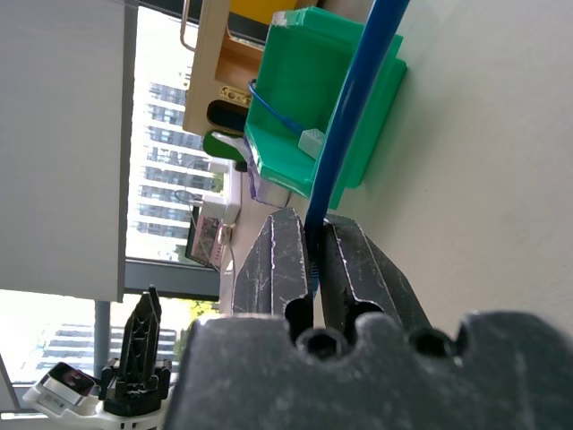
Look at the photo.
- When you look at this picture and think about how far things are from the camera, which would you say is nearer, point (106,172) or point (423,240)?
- point (423,240)
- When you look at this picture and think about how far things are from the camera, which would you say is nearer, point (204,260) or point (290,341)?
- point (290,341)
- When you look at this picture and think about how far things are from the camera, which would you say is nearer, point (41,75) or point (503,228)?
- point (503,228)
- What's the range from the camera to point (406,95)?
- 24.0 cm
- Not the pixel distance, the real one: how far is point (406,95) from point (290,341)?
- 22.8 cm
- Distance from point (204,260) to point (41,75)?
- 61.2 cm
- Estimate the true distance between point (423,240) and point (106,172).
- 93.9 cm
